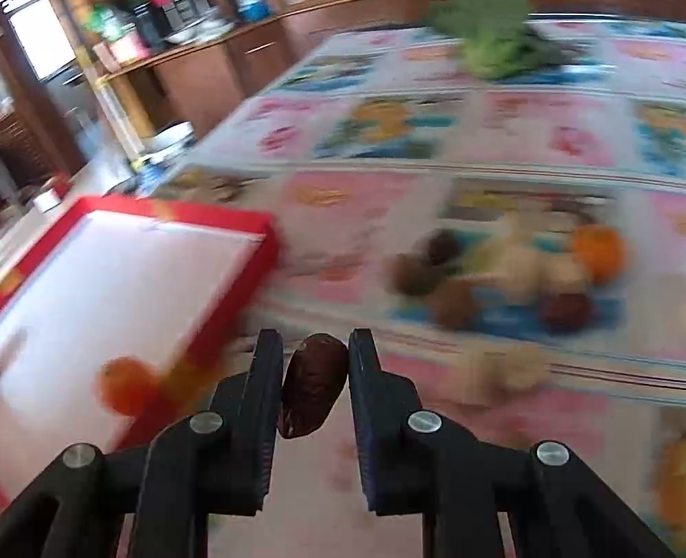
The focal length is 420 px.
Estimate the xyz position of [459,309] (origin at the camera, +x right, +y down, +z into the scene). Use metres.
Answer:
(0.056, 0.015, 0.198)

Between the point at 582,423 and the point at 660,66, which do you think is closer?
the point at 582,423

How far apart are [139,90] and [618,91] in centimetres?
208.9

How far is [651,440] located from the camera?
0.14 metres

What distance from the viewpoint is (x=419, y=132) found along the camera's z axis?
0.35 m

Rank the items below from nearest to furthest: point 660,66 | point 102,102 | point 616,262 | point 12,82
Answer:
1. point 616,262
2. point 660,66
3. point 102,102
4. point 12,82

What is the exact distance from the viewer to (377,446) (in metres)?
0.08

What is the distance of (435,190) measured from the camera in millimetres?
289

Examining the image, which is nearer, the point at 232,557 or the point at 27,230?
the point at 232,557

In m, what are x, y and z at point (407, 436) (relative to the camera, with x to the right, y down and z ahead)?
(0.013, 0.031, 0.079)

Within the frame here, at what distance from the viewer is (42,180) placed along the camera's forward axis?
3092 millimetres

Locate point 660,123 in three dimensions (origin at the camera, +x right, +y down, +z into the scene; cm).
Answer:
(26.9, -11.8, 26.2)

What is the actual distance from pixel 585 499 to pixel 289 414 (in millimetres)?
78

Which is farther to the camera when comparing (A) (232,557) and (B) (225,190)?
(B) (225,190)

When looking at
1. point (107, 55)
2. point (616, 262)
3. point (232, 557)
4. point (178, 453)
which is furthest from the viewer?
point (107, 55)

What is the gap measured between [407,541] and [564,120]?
32.4 centimetres

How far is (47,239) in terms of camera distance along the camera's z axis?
1.143 feet

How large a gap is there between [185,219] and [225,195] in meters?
0.06

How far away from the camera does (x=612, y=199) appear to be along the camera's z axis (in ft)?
0.75

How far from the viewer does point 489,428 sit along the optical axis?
168 millimetres

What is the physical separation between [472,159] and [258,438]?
10.94 inches

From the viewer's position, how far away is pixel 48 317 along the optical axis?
0.964ft
